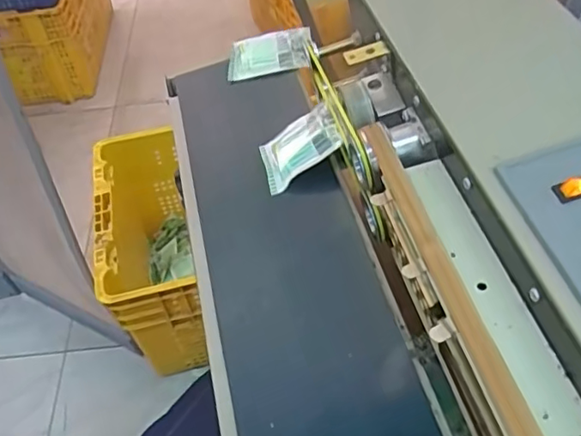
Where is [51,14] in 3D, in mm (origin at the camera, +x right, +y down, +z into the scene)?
(-678, -577, 1624)

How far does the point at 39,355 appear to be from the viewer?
1212 mm

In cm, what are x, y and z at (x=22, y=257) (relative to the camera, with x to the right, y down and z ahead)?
(-59.3, 8.6, 127.1)

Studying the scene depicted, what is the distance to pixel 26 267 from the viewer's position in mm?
1269

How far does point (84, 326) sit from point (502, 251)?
3.519 ft

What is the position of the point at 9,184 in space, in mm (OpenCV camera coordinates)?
(-603, -71, 1229)

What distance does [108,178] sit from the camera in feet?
3.58

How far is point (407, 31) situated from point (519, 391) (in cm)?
43.3

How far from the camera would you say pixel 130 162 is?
1.20m

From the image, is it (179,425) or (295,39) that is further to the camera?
(295,39)

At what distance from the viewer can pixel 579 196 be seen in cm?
32.8

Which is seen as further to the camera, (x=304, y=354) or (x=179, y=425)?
(x=304, y=354)

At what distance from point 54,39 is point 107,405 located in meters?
1.10

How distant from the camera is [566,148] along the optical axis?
0.35m

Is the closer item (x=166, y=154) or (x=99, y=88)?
(x=166, y=154)

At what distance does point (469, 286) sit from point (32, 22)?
5.367 ft

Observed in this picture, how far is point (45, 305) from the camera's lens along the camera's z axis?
125.0 centimetres

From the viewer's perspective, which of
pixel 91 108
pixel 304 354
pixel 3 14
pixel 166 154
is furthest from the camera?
pixel 91 108

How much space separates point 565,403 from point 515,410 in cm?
2.8

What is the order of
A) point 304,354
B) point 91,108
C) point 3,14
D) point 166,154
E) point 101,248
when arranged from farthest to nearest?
point 91,108
point 3,14
point 166,154
point 101,248
point 304,354

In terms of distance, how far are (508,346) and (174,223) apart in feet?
3.46

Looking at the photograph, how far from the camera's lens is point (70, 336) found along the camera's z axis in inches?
47.94

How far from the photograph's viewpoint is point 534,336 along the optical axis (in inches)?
12.77
